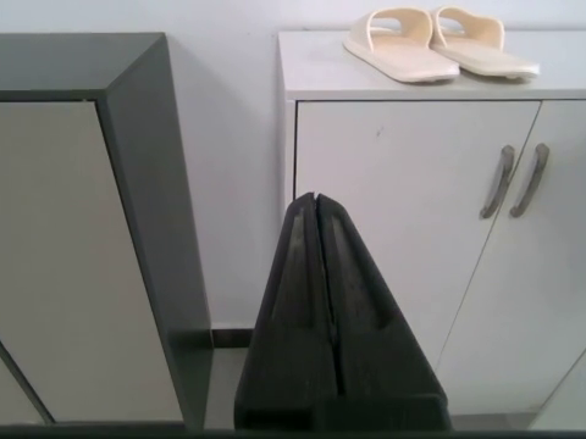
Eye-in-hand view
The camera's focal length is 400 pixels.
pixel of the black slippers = Black slippers not visible.
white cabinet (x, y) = (407, 207)
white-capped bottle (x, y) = Not visible.
